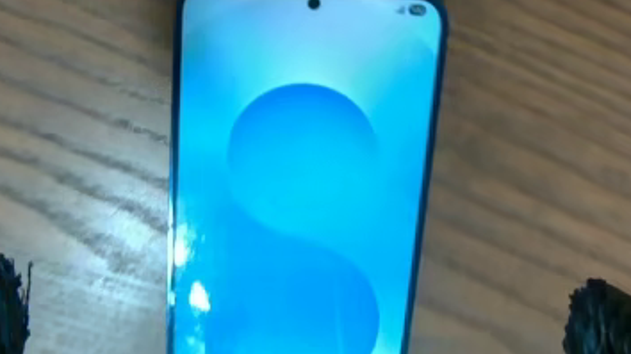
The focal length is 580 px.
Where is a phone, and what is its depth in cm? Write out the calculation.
Pixel: (309, 59)
Endpoints: (172, 204), (423, 213)
Span in the image = √((423 - 172)² + (213 - 204)²) = 251 px
Real span ≈ 7.4 cm
Distance = focal length · real span / span in the image = 580 · 7.4 / 251 = 17.1 cm
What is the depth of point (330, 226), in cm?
17.2
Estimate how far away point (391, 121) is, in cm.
16.5
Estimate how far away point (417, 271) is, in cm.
17.6
